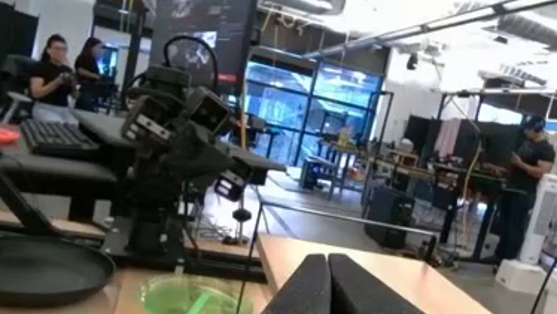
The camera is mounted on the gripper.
[request] Need depth of point (505, 273) from the camera. (Unit: feet)
[reply] 12.7 feet
[request] between point (498, 8) and point (166, 90) which is further from camera
[reply] point (498, 8)
[request] Is point (154, 116) less than 1 foot away from where the picture was taken? Return a boolean.
[reply] false
[request] How far off is point (499, 231) from whoever took this picture, in feet?
[reply] 13.3 feet
[request] Could you estimate how far point (495, 14) is from the camera, in feet?
[reply] 13.6 feet
[request] Please verify whether the lens is less than 0.1 feet from point (309, 310). Return a boolean.
[reply] false
